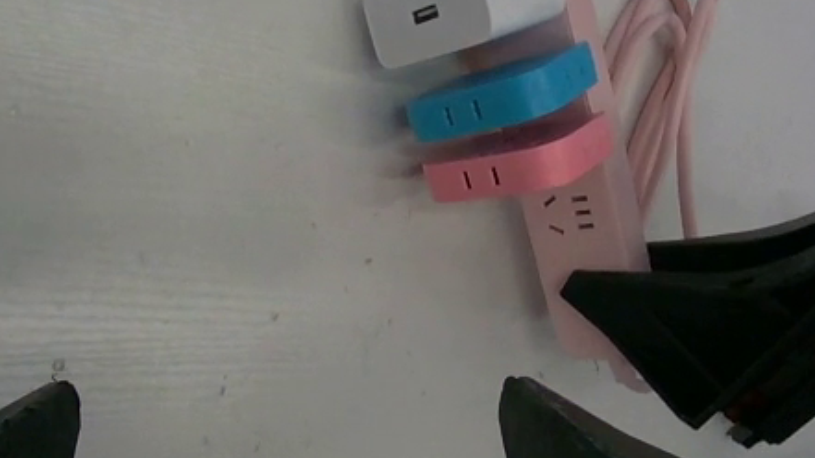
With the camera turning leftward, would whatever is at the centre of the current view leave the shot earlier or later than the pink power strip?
later
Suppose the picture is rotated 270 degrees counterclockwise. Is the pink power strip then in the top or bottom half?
bottom
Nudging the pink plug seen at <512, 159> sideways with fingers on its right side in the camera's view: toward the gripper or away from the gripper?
toward the gripper
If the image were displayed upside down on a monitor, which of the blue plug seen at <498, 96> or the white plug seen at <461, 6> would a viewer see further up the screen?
the blue plug
